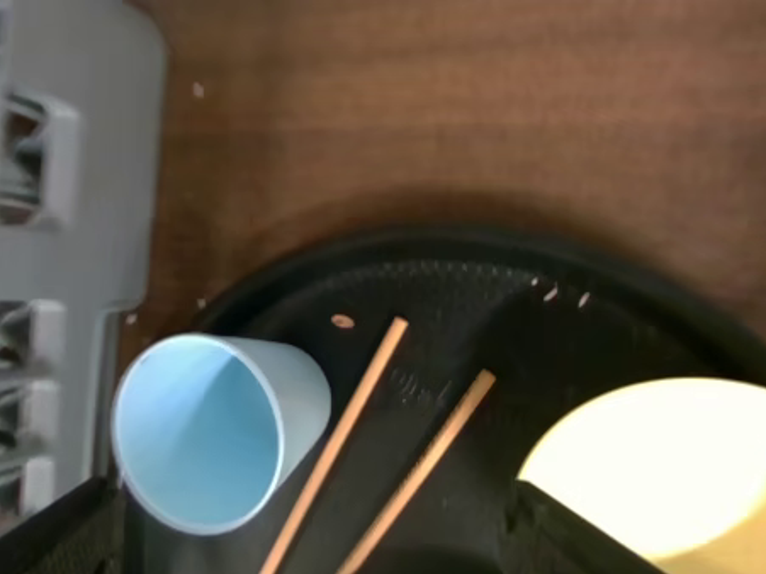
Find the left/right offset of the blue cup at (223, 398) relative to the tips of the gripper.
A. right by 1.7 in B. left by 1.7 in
B
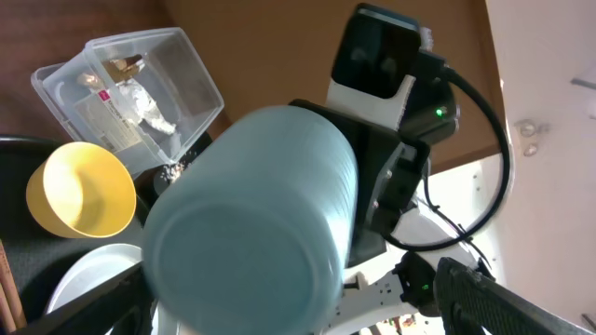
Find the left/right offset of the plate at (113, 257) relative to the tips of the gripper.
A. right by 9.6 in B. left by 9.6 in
B
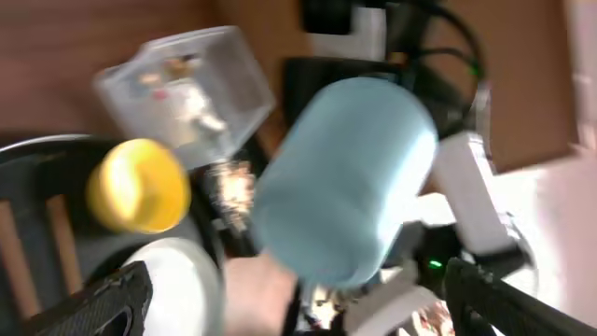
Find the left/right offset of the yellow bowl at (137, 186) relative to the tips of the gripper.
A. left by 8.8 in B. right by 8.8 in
A
